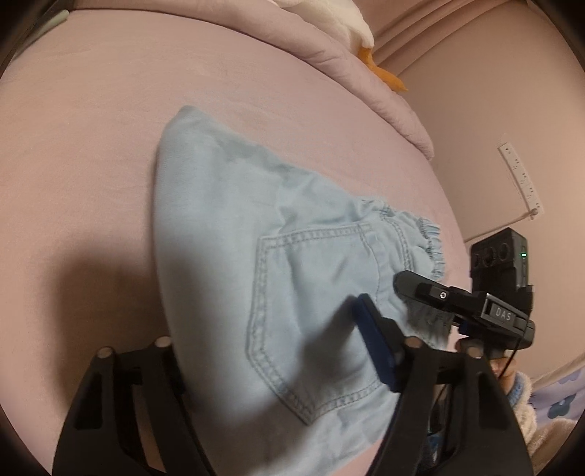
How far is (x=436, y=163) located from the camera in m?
1.008

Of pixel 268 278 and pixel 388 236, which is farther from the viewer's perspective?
pixel 388 236

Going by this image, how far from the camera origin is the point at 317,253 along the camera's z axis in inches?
4.77

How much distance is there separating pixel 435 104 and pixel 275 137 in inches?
52.82

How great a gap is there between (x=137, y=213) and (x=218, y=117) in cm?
10.9

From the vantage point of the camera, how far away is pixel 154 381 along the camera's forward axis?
52 millimetres

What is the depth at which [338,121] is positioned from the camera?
314 mm

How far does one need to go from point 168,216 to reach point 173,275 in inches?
0.99

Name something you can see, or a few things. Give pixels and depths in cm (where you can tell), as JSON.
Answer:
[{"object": "stitched back pocket", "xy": [314, 311], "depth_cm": 10.9}, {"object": "pants", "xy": [227, 234], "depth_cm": 9.4}, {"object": "quilted lilac comforter", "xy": [365, 73], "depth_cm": 44.9}, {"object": "bed", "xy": [109, 109]}, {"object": "white power strip", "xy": [521, 179]}]

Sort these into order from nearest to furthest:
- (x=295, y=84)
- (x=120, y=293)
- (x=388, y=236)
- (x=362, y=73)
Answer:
(x=120, y=293)
(x=388, y=236)
(x=295, y=84)
(x=362, y=73)

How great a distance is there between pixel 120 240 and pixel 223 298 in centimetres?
6.1

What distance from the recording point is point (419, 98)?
1041mm

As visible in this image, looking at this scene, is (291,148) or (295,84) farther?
(295,84)

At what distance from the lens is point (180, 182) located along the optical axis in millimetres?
88

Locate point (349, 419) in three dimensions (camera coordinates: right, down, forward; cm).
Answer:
(3.2, 10.8, 9.8)

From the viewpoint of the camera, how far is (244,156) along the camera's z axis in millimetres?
111

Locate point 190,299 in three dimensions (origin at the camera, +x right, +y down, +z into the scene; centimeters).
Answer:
(-4.2, 2.5, 8.0)

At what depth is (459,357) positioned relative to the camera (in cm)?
6.3
